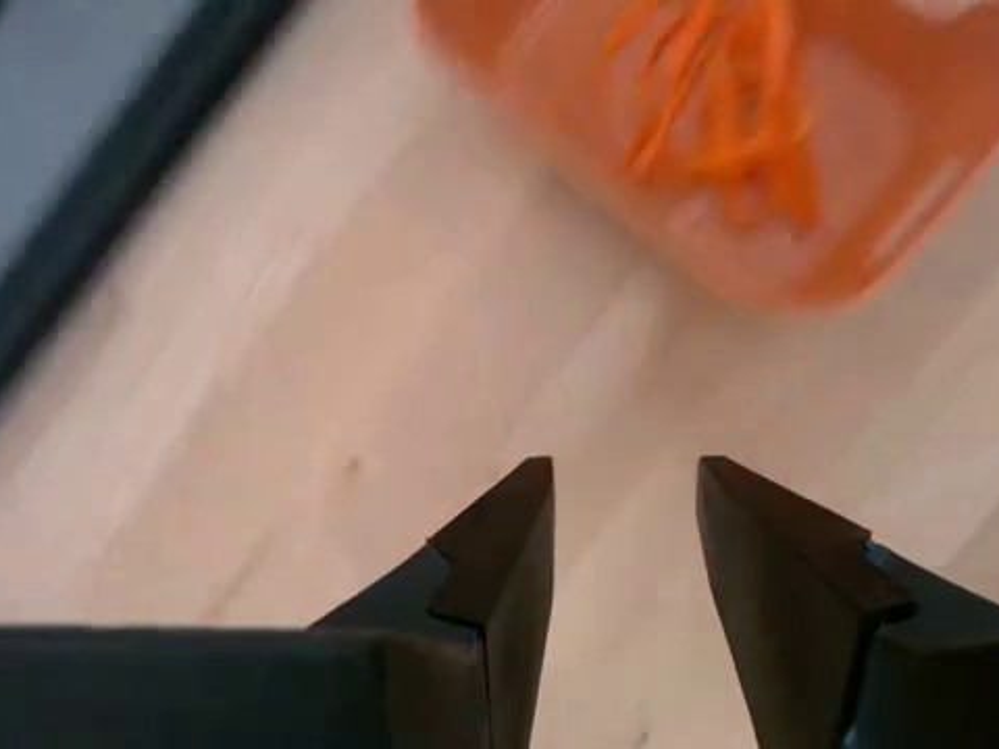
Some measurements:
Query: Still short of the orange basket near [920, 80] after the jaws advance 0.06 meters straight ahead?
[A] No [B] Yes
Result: B
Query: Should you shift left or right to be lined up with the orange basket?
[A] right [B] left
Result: A
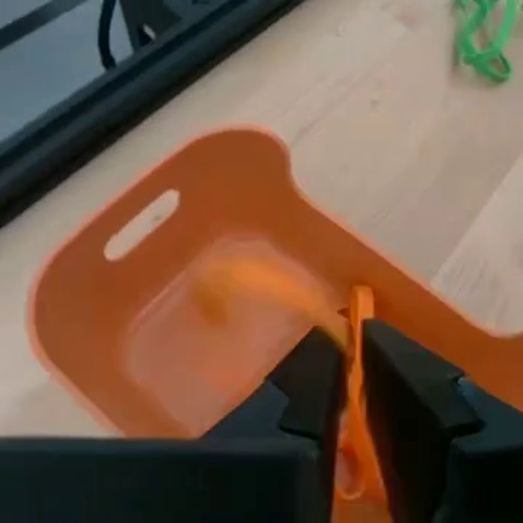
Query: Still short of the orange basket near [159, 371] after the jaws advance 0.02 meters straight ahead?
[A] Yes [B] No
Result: A
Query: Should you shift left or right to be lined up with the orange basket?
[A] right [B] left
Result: B
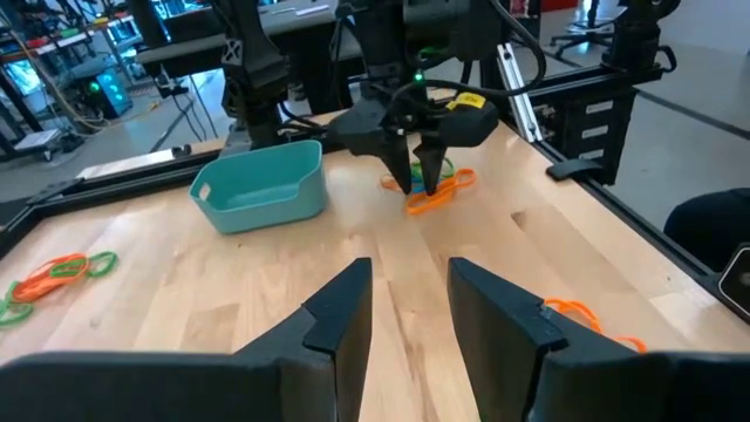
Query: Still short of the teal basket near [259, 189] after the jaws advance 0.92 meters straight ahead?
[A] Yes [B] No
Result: B
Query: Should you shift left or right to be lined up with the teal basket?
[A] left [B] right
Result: A
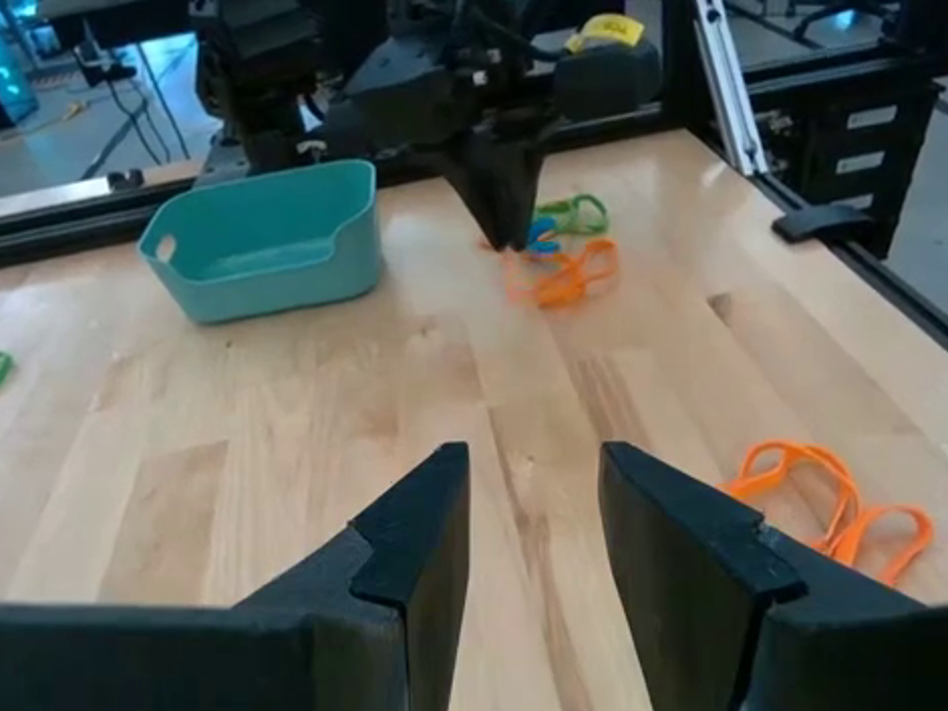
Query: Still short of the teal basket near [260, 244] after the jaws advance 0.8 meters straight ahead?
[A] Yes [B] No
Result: B
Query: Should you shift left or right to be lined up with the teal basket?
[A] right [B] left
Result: B
